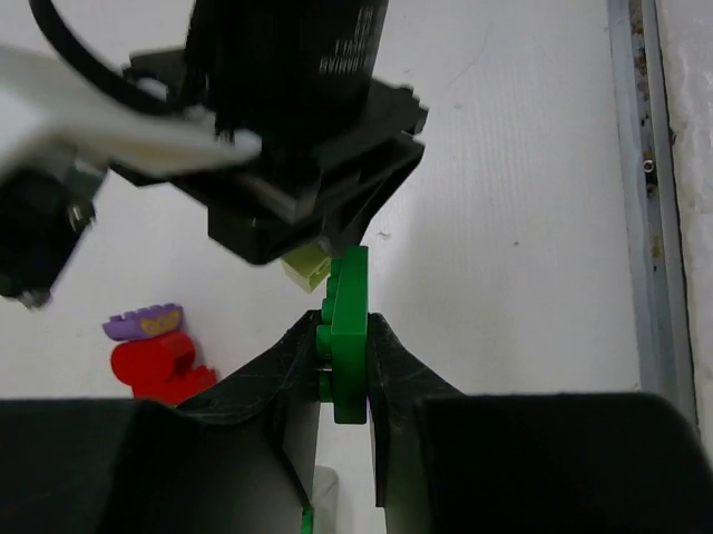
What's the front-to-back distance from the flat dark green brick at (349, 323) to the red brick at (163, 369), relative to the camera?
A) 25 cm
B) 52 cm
A
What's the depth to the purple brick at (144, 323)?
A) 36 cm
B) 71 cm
A
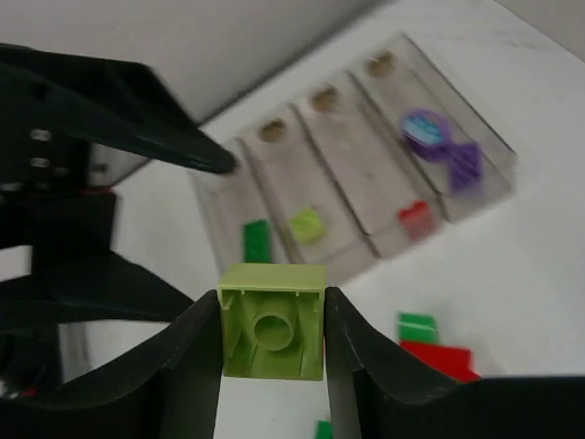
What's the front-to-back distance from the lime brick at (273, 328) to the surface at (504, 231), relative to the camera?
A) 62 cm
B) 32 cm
B
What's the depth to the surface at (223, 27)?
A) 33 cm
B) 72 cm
B
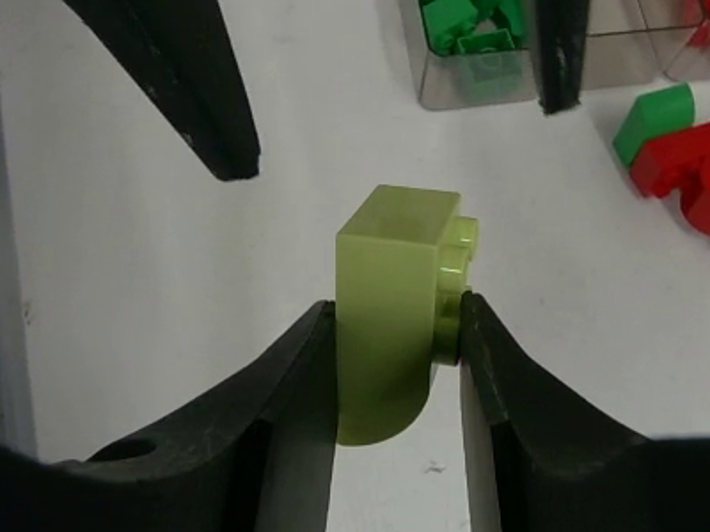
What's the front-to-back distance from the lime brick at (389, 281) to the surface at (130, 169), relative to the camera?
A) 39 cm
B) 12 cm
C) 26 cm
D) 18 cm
C
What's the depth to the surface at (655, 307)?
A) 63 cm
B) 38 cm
B
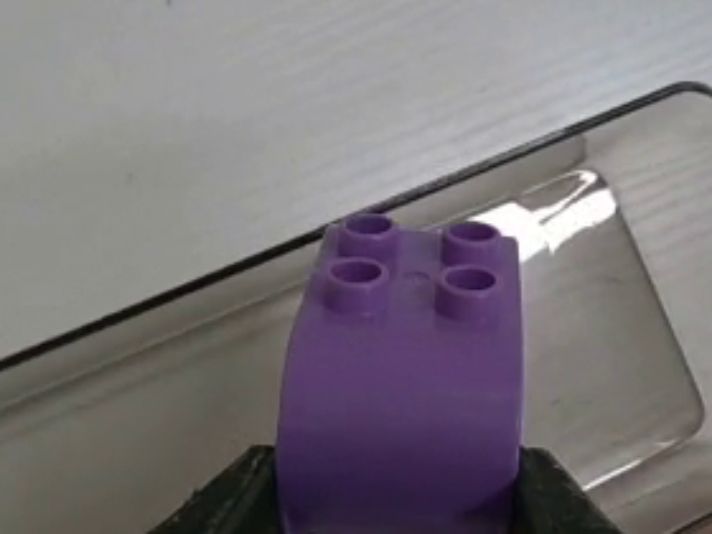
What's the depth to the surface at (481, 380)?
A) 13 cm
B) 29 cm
A
